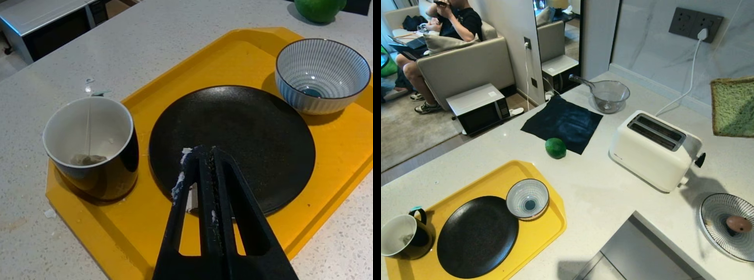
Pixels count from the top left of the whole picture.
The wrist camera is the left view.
Q1. the striped bowl @ (321,75), width
A) 60 mm
B) 118 mm
C) 30 mm
D) 15 mm
A1. B) 118 mm

Q2. Is it the striped bowl @ (321,75) or the mug @ (91,147) that's closer to the camera?
A) the mug
B) the striped bowl
A2. A) the mug

Q3. Could you work out the distance between the black plate @ (232,123) and the striped bowl @ (321,75)?
A) 75 mm
B) 152 mm
C) 37 mm
D) 309 mm
A3. B) 152 mm

